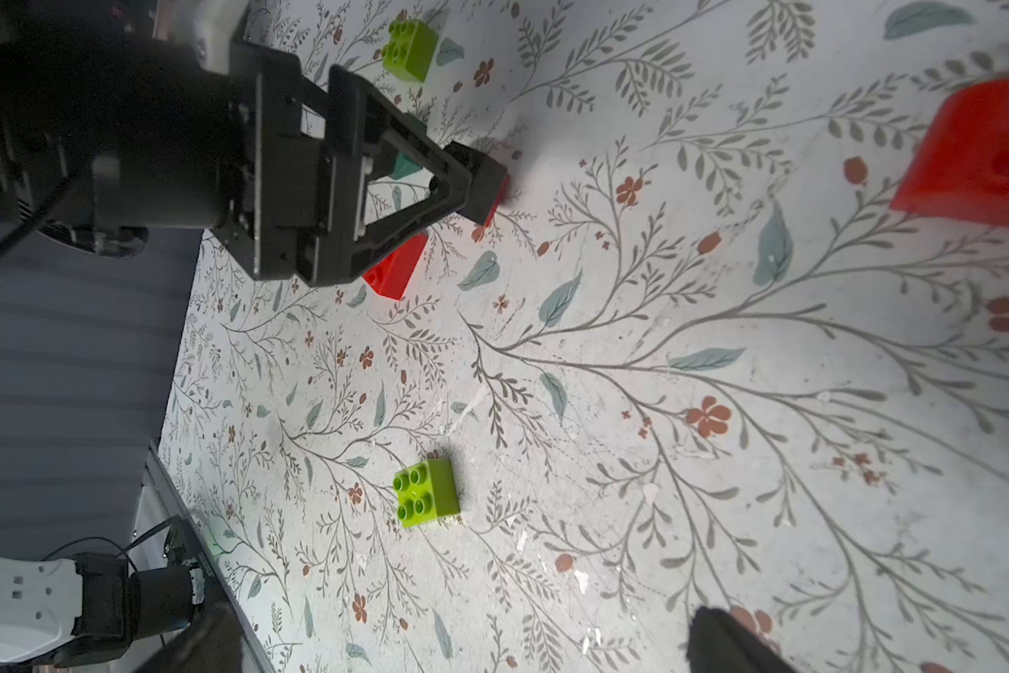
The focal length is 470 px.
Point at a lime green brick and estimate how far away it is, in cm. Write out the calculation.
Position in the image: (423, 484)
Edge pixels: (398, 500), (454, 483)
Apparent size = √((454 - 398)² + (500 - 483)²) = 59 px
Real size ≈ 3.6 cm
Distance from the camera = focal length × real size / apparent size = 470 × 3.6 / 59 = 28.7 cm
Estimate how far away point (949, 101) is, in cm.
14.4
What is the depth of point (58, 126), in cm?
13.9
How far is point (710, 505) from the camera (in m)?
0.19
